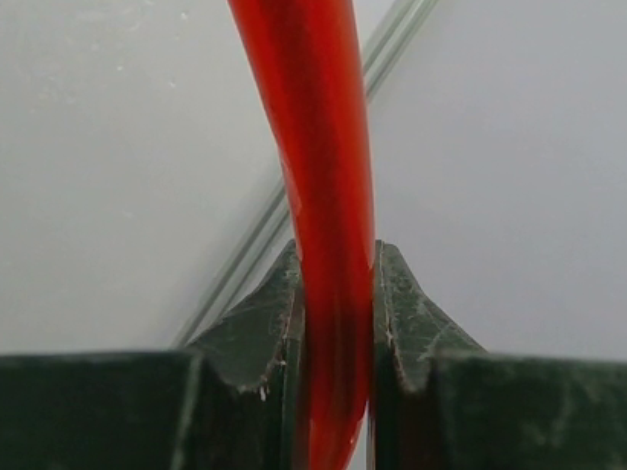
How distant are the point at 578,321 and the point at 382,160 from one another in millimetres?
286

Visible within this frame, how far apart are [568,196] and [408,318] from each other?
0.576m

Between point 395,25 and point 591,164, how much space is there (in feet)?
0.942

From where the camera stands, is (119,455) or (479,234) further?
(479,234)

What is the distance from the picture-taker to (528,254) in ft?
2.034

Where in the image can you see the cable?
[315, 125]

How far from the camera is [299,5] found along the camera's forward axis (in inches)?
2.38

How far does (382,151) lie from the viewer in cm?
72.5

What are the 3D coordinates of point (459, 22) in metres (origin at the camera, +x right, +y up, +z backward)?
(0.180, 0.261, -0.706)

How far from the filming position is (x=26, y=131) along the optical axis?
19.49 inches

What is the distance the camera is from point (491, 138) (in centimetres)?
66.1

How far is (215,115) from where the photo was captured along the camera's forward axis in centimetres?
62.5

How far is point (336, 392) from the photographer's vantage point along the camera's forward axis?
11.2cm

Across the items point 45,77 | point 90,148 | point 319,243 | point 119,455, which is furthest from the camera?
point 90,148

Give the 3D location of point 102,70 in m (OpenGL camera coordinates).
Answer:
(-0.179, 0.140, -0.510)

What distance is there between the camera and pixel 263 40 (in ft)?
0.211

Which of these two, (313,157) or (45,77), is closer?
(313,157)
